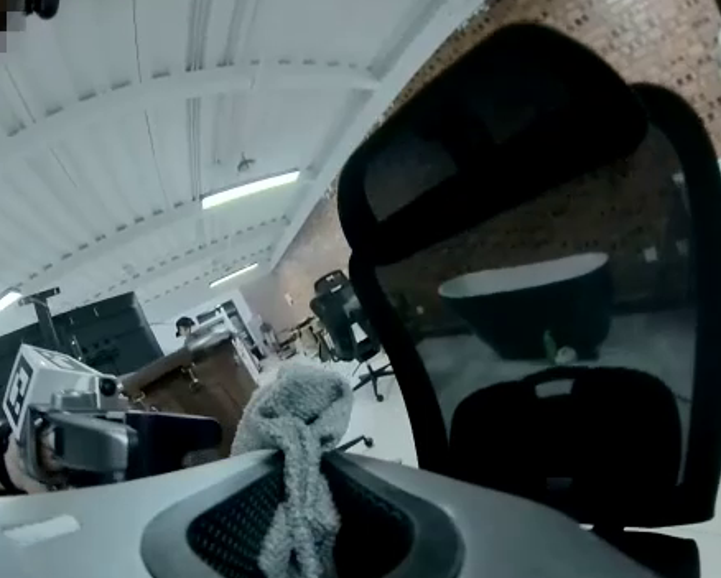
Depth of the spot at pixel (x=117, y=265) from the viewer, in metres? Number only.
2.44
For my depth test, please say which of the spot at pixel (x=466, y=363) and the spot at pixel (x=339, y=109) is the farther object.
spot at pixel (x=339, y=109)
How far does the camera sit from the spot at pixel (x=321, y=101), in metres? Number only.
2.27
